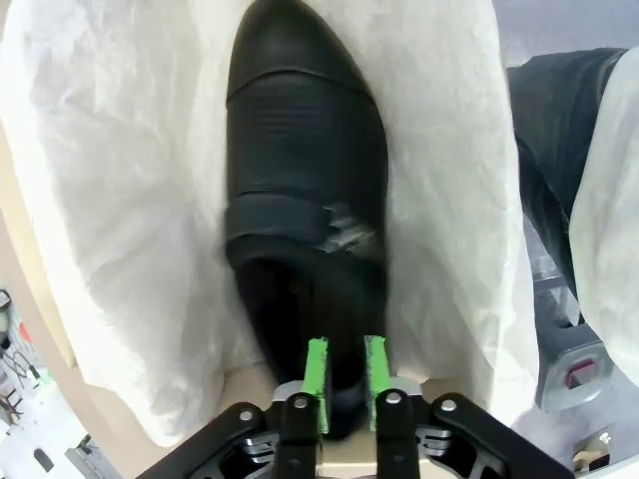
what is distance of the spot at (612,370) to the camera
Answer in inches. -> 30.6 in
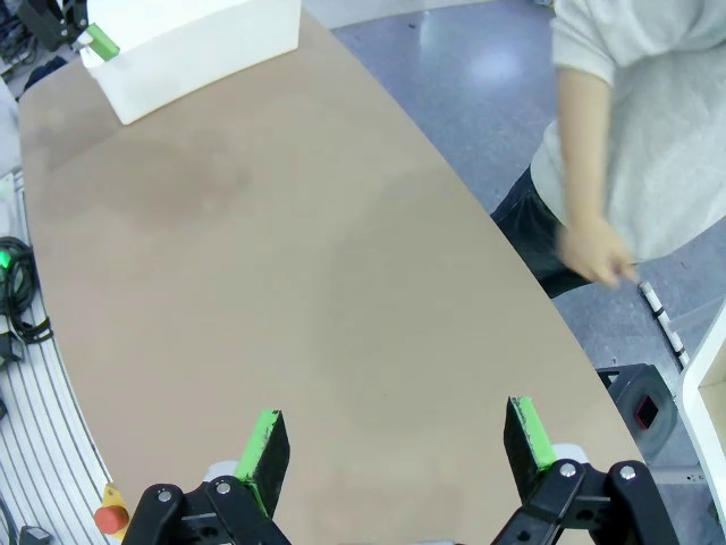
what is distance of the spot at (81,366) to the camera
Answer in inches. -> 16.8 in
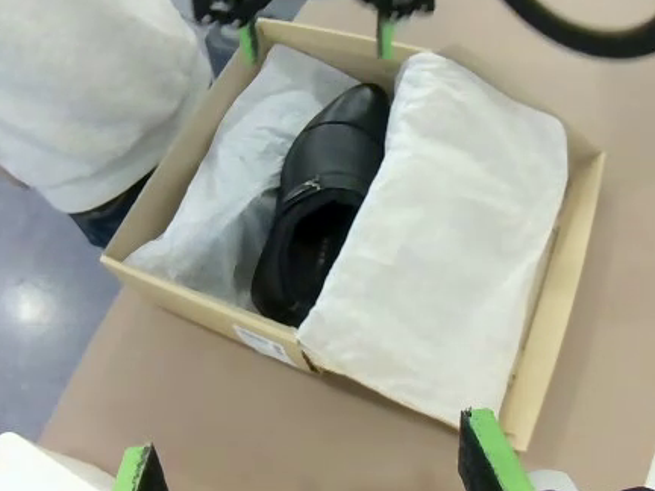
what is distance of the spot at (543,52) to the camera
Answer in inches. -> 26.9 in
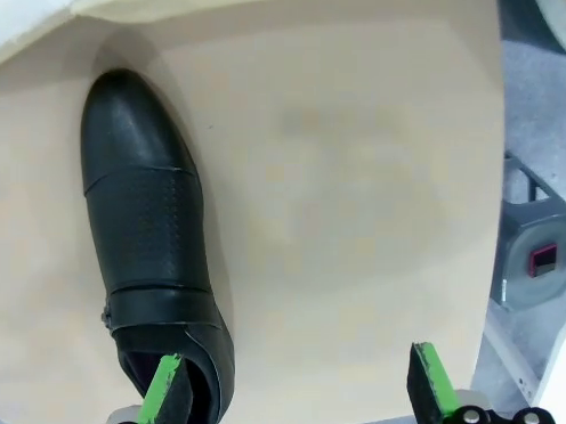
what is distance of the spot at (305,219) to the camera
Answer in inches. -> 12.4 in
